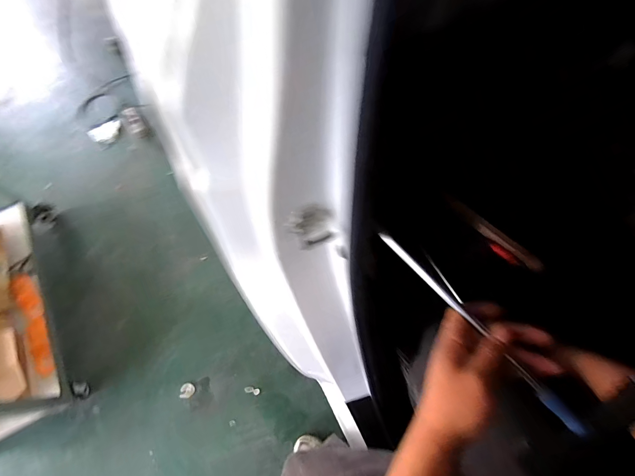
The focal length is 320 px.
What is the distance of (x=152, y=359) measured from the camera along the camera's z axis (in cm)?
125.3

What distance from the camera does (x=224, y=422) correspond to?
1150 mm

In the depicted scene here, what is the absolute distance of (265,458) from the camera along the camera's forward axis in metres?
1.087

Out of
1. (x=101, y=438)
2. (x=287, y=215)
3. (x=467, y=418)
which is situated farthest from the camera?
(x=101, y=438)

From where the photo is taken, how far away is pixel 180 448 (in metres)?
1.134

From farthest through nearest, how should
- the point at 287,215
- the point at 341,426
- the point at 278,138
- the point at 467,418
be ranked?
the point at 341,426, the point at 287,215, the point at 467,418, the point at 278,138

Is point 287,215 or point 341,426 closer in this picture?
point 287,215

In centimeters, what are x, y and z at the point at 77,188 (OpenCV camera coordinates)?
(-130.9, -26.8, 177.3)

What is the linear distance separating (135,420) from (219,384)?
13.12 inches

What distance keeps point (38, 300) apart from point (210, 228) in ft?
4.010

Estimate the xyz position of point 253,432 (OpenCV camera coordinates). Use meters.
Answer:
(-0.230, 0.698, 1.125)

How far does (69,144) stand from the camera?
1.726 m

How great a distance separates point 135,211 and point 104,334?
54.0cm

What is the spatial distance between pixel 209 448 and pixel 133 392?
365 millimetres

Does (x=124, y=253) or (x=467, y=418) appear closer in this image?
(x=467, y=418)

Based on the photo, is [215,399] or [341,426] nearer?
[341,426]

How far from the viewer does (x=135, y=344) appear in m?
1.289

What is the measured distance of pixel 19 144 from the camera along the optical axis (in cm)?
162.7

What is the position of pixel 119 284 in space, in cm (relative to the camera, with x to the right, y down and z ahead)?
(-88.8, 20.9, 144.0)

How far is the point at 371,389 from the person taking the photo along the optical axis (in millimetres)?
685

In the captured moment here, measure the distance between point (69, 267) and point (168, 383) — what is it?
0.735m

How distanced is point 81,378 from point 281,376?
78.3cm

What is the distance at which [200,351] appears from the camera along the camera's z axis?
1.239 m
